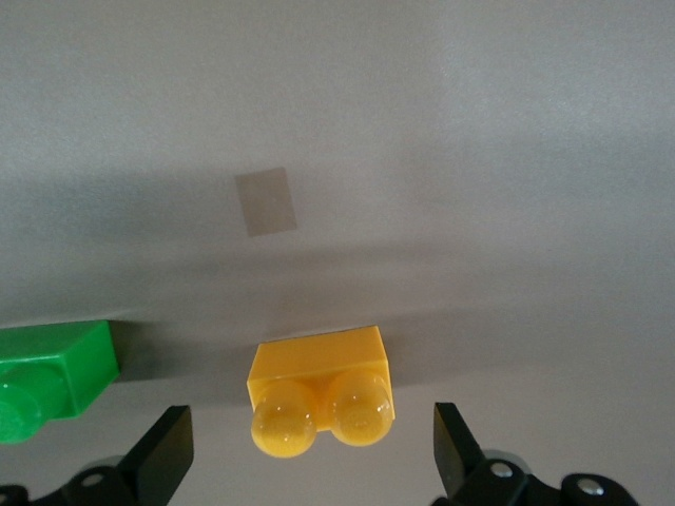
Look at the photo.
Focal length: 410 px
the move, not forward, that aims the claw at the small yellow two-stud plastic block?
3 millimeters right, then 4 millimeters up
I'd like the distance from the camera to the small yellow two-stud plastic block.
about 184 millimeters
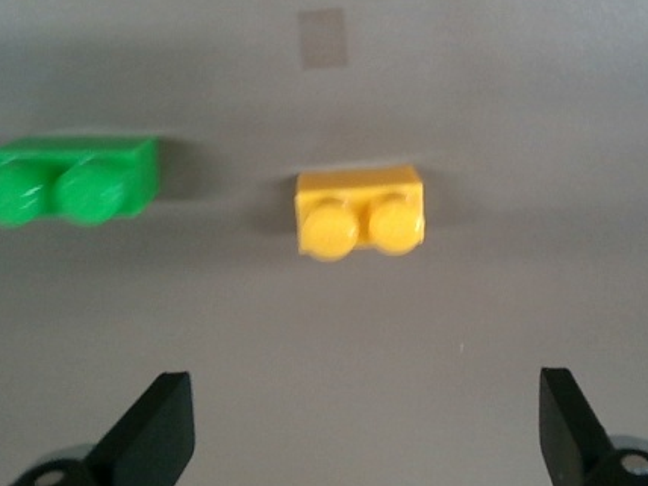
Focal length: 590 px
the move, not forward, that aims the claw at the small yellow two-stud plastic block?
18 millimeters left, then 27 millimeters up
I'd like the distance from the camera to the small yellow two-stud plastic block.
about 288 millimeters
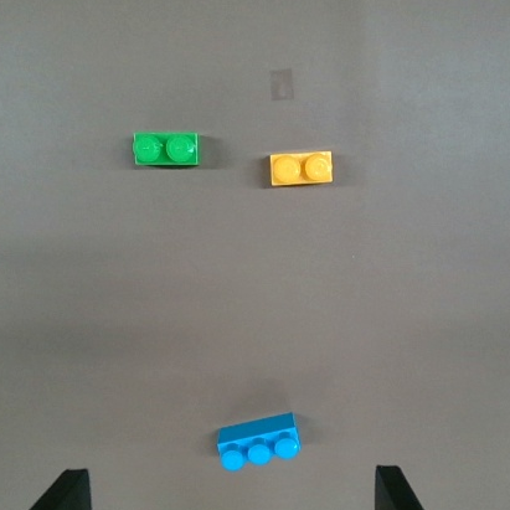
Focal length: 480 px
the move, not forward, that aims the claw at the small yellow two-stud plastic block?
35 millimeters right, then 161 millimeters up
I'd like the distance from the camera to the small yellow two-stud plastic block.
about 483 millimeters
